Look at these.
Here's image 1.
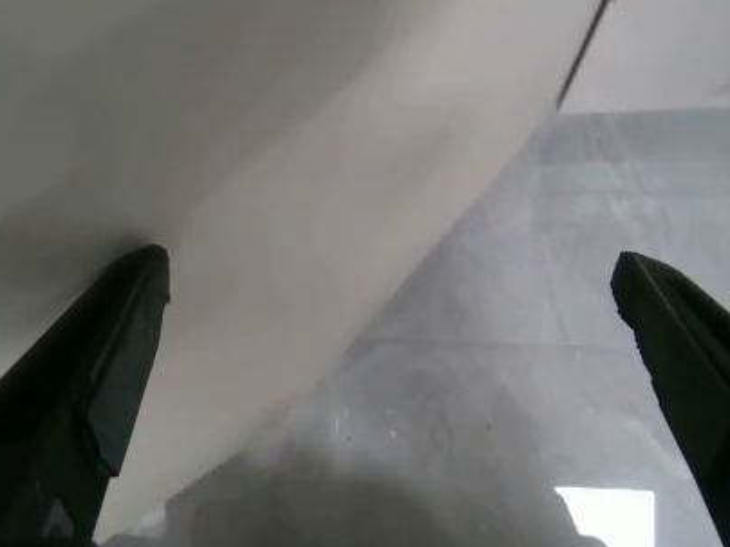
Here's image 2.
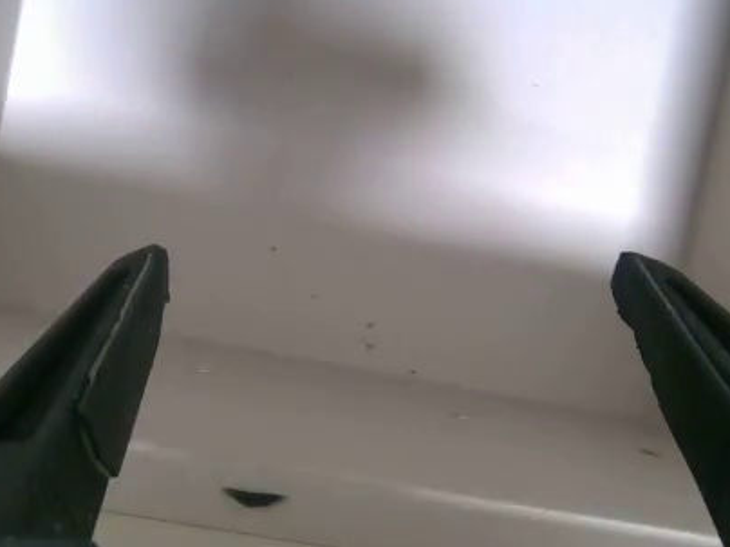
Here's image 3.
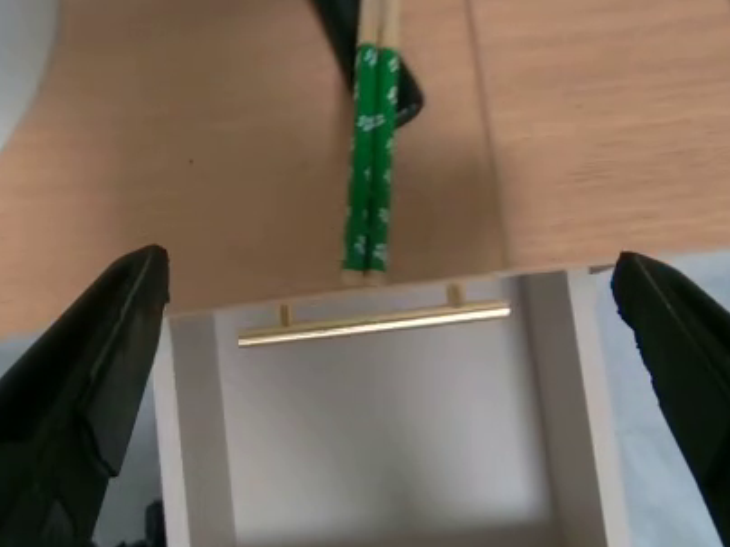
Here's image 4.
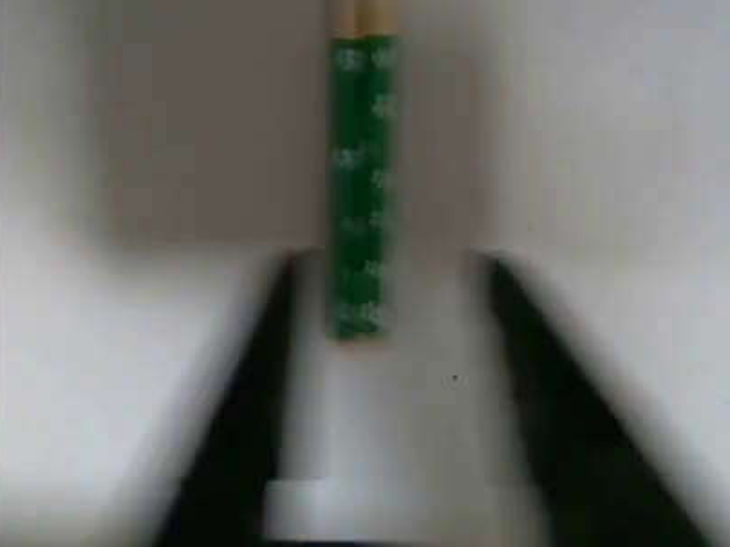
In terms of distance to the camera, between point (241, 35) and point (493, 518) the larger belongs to point (493, 518).
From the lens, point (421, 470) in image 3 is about 60.7 cm away.
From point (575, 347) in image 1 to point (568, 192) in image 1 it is 17.4 cm.
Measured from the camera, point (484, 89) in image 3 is 21.0 cm away.
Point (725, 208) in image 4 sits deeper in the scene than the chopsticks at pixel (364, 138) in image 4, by 3.1 cm.
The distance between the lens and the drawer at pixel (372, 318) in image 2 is 29.5 cm.
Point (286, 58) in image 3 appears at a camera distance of 21.3 cm.
